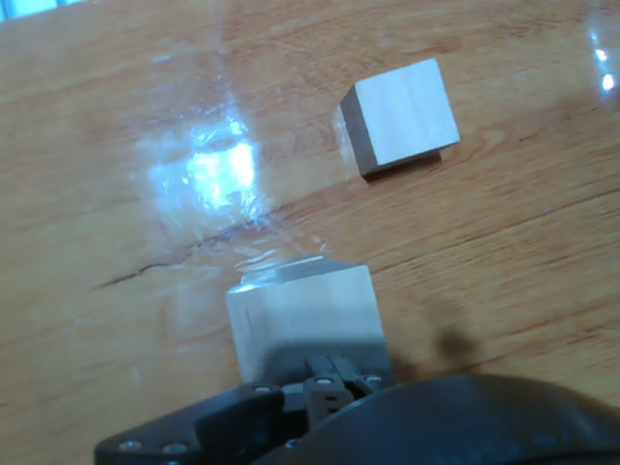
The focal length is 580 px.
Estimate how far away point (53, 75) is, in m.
0.469
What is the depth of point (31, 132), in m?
0.469
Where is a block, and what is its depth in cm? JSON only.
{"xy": [395, 107], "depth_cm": 40.4}
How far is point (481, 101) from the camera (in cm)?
46.2
